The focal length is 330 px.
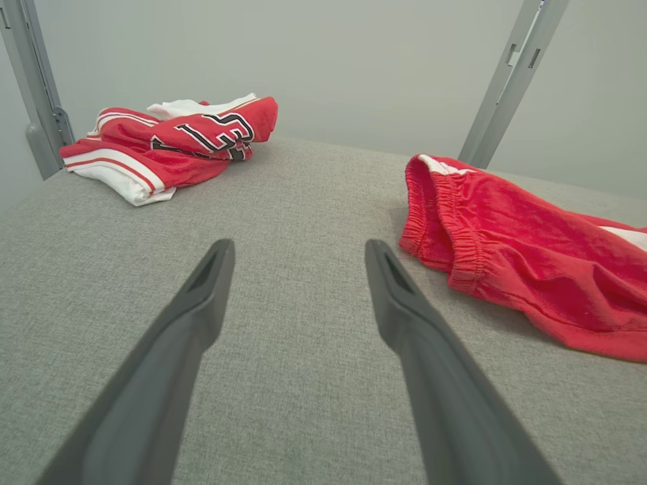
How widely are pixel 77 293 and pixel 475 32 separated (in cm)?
74.9

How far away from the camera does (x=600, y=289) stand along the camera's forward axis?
240 millimetres

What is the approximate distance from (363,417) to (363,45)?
666mm

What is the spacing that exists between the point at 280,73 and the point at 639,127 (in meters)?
0.755

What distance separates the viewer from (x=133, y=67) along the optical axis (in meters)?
0.665

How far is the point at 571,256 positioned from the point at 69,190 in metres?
0.439

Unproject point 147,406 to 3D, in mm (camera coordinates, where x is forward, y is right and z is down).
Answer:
(58, -33, 31)

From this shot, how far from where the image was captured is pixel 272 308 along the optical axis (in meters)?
0.222

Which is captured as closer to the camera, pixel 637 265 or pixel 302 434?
pixel 302 434

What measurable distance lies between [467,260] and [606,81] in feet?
2.320

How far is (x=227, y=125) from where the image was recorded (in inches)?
12.25

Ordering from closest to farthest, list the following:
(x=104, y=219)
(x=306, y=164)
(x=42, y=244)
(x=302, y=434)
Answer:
1. (x=302, y=434)
2. (x=42, y=244)
3. (x=104, y=219)
4. (x=306, y=164)

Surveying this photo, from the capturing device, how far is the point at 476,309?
0.251 m

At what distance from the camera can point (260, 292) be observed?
9.05 inches

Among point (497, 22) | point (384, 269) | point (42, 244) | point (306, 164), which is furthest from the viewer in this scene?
point (497, 22)

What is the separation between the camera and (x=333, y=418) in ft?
0.596

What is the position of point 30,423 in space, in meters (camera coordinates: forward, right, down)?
(0.150, -0.150, 0.094)

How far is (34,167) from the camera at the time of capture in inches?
24.92

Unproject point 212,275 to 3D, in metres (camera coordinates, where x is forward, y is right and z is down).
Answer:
(0.088, -0.030, 0.009)

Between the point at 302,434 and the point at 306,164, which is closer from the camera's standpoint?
the point at 302,434

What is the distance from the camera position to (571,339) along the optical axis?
9.38 inches

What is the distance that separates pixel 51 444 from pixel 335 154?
390 millimetres
